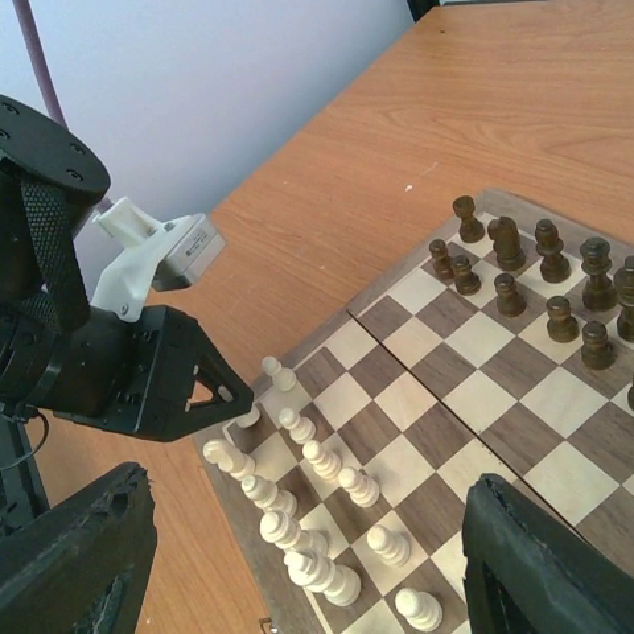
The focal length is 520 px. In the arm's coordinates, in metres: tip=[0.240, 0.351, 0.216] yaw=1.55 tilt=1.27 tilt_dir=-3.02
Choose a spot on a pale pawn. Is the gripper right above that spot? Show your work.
Pale pawn: at (419, 606)
Going straight down, the gripper lands: below the image
Gap right in the image ≈ -0.027 m
Gap up in the image ≈ 0.016 m
Image right, in the arm's axes = (cos(yaw), sin(yaw)) = (cos(1.55), sin(1.55)) = (0.021, 1.000)
Image up, in the arm's axes = (-sin(yaw), cos(yaw)) = (-1.000, 0.021)
Move = gap right × image right + gap up × image up = -0.027 × (0.021, 1.000) + 0.016 × (-1.000, 0.021) = (-0.017, -0.027) m
New position = tip + move = (0.240, 0.351) + (-0.017, -0.027) = (0.223, 0.324) m
Distance to move = √((-0.017)² + (-0.027)²) = 0.032 m
Lined up (within 0.02 m)? 0.032 ≥ 0.02, so no
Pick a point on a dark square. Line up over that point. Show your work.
Dark square: at (431, 511)
Going straight down, the gripper lands: below the image
Gap right in the image ≈ -0.021 m
Gap up in the image ≈ 0.064 m
Image right, in the arm's axes = (cos(yaw), sin(yaw)) = (cos(1.55), sin(1.55)) = (0.021, 1.000)
Image up, in the arm's axes = (-sin(yaw), cos(yaw)) = (-1.000, 0.021)
Move = gap right × image right + gap up × image up = -0.021 × (0.021, 1.000) + 0.064 × (-1.000, 0.021) = (-0.064, -0.020) m
New position = tip + move = (0.240, 0.351) + (-0.064, -0.020) = (0.176, 0.331) m
Distance to move = √((-0.064)² + (-0.020)²) = 0.067 m
Already lined up (within 0.02 m)? 0.067 ≥ 0.02, so no
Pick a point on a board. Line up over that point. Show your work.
Board: at (433, 390)
Going straight down, the gripper lands: below the image
Gap right in the image ≈ -0.008 m
Gap up in the image ≈ 0.133 m
Image right, in the arm's axes = (cos(yaw), sin(yaw)) = (cos(1.55), sin(1.55)) = (0.021, 1.000)
Image up, in the arm's axes = (-sin(yaw), cos(yaw)) = (-1.000, 0.021)
Move = gap right × image right + gap up × image up = -0.008 × (0.021, 1.000) + 0.133 × (-1.000, 0.021) = (-0.133, -0.005) m
New position = tip + move = (0.240, 0.351) + (-0.133, -0.005) = (0.107, 0.346) m
Distance to move = √((-0.133)² + (-0.005)²) = 0.133 m
Already lined up (within 0.02 m)? 0.133 ≥ 0.02, so no
